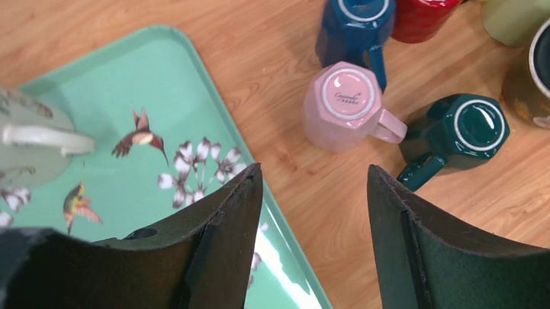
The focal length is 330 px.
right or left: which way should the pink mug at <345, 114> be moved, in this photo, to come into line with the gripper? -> Left.
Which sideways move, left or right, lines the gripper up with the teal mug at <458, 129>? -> Right.
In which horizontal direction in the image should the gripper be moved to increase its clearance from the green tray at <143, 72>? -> Right.
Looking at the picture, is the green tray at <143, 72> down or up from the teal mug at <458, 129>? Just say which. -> Up.
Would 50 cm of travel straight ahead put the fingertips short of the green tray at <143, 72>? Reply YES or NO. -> NO.
